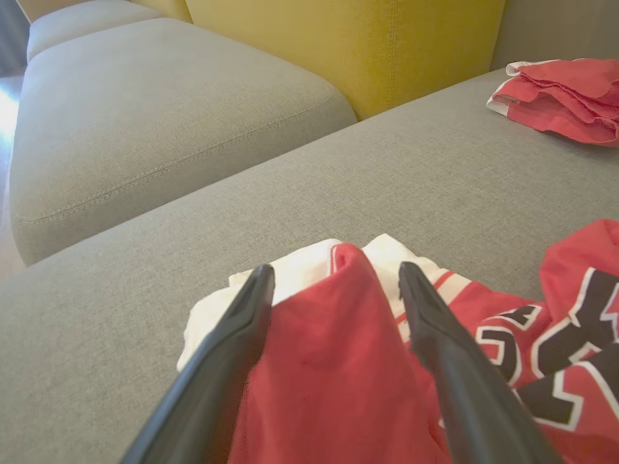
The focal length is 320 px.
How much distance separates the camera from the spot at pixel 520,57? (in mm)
603 millimetres.
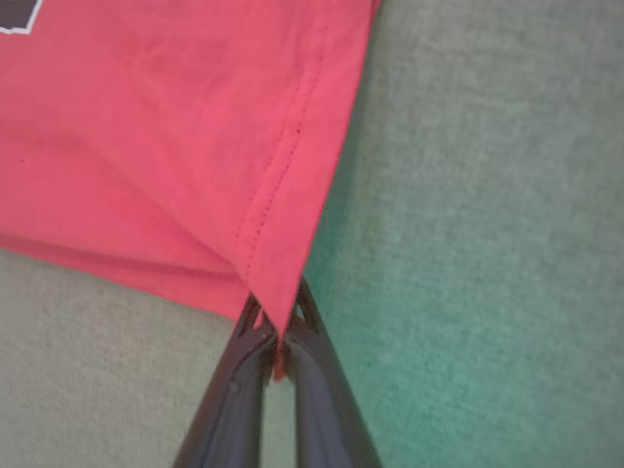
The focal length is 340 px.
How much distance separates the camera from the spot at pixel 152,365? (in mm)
139 millimetres.
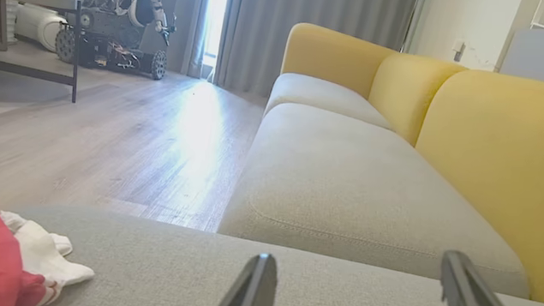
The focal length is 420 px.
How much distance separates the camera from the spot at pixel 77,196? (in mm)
1317 millimetres.
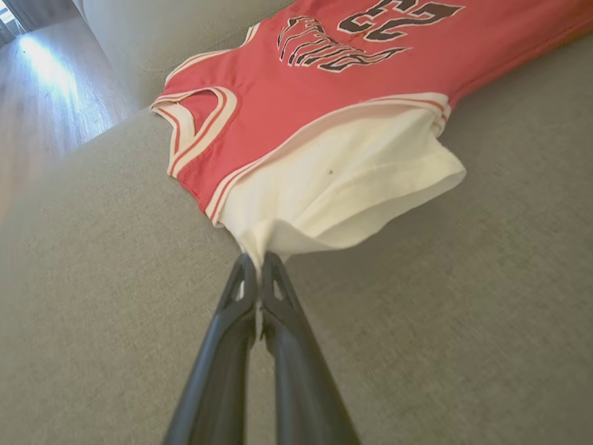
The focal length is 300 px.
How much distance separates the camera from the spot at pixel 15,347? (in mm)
186 millimetres.
